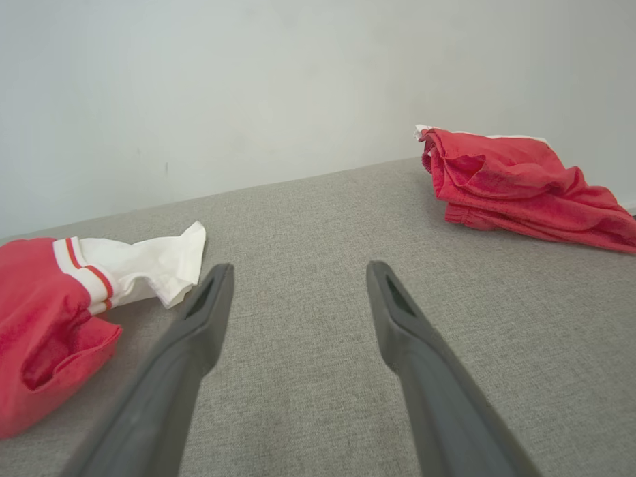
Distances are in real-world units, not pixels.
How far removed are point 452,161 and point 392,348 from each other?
0.23 metres

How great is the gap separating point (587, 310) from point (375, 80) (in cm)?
47.3

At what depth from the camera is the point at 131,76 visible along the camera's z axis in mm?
502

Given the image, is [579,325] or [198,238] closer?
[579,325]

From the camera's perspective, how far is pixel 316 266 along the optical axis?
0.26 metres

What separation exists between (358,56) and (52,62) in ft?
1.48

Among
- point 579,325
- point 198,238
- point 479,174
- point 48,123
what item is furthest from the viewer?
point 48,123

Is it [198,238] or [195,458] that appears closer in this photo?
[195,458]

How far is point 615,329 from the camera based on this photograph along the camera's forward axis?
19.2 centimetres

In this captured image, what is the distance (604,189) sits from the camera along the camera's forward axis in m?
0.27

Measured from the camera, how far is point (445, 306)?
0.707ft

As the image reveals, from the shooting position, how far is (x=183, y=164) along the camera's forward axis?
0.57 meters

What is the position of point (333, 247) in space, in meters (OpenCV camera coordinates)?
(0.012, 0.008, 0.279)

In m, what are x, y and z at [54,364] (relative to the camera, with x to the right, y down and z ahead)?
(-0.135, 0.064, 0.160)

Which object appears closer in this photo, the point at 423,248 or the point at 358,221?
the point at 423,248

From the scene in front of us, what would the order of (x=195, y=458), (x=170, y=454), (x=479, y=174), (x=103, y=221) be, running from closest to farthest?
(x=170, y=454), (x=195, y=458), (x=479, y=174), (x=103, y=221)

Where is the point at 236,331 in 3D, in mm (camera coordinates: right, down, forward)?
(-54, 60, 212)

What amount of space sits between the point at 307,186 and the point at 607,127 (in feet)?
2.17

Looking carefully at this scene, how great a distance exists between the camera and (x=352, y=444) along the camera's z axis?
150 millimetres

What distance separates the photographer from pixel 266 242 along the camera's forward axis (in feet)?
0.97

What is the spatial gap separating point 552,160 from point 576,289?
0.19 metres

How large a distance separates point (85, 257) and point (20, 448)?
0.371 feet

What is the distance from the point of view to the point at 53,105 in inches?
19.66
